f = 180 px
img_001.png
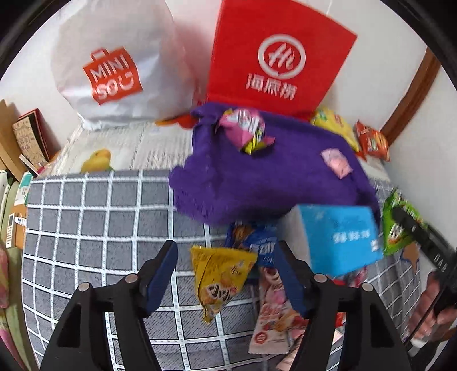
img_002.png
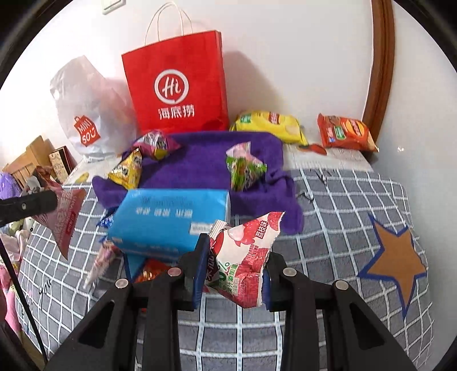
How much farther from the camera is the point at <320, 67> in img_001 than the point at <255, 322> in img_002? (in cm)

5.6 cm

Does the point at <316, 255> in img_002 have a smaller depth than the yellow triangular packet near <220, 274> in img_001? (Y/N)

N

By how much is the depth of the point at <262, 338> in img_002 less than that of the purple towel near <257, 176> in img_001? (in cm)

11.4 cm

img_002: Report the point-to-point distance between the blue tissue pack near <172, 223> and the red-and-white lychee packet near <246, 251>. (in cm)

12.0 cm

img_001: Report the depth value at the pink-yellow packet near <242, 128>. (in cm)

22.1 cm

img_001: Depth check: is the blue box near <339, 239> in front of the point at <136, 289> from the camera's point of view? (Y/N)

N

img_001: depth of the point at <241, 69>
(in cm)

23.7 cm

